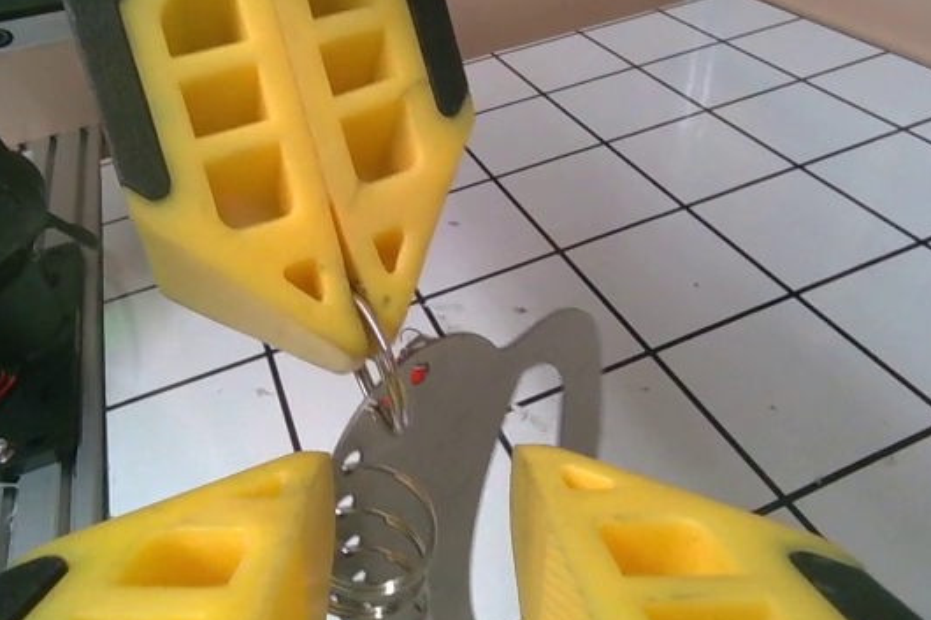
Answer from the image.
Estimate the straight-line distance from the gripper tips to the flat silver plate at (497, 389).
Around 3.3 cm.
